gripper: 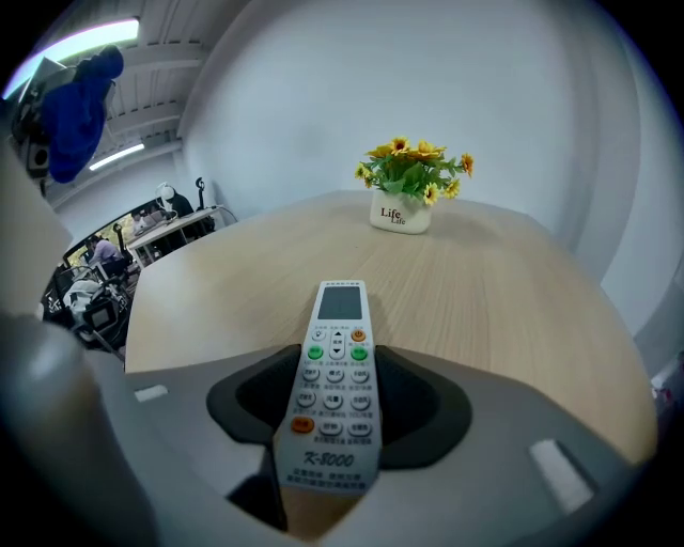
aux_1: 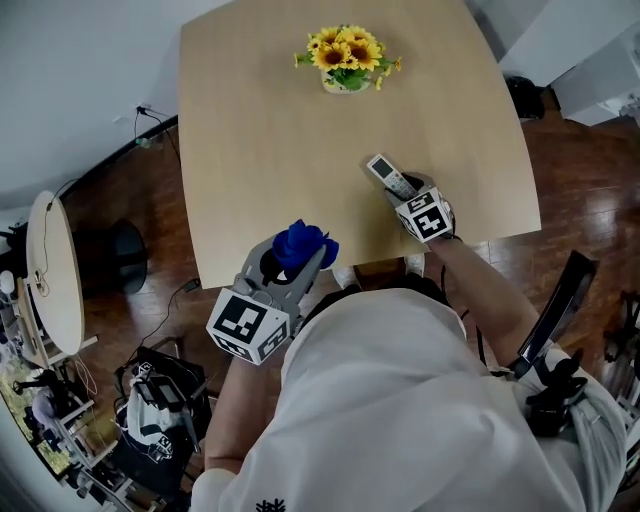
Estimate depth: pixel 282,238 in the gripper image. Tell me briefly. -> 11.4 inches.
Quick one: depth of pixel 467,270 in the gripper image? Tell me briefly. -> Maybe 6.8 inches.
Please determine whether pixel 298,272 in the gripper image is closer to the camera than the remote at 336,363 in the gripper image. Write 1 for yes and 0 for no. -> 0
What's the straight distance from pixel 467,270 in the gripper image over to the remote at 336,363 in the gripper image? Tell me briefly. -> Around 7.4 inches, point to point.
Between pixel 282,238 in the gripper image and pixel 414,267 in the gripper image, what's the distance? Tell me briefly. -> About 9.1 inches, straight-line.
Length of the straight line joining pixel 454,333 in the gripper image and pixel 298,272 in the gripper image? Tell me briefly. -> Roughly 6.7 inches in a straight line.
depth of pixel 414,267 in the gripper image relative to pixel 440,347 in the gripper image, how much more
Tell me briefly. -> Estimated 3.5 inches.
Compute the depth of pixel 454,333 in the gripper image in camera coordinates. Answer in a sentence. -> The depth is 4.2 inches.
